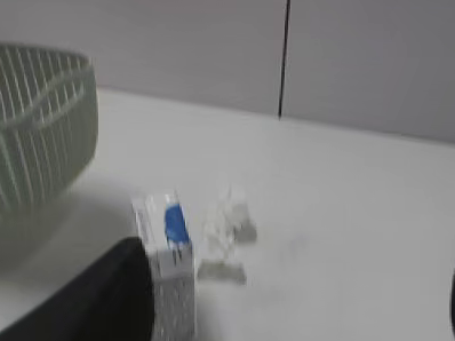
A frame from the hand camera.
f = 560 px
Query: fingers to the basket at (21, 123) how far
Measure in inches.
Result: 14.6 in
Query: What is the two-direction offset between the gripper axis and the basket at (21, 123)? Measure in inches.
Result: left: 8.1 in, down: 2.9 in
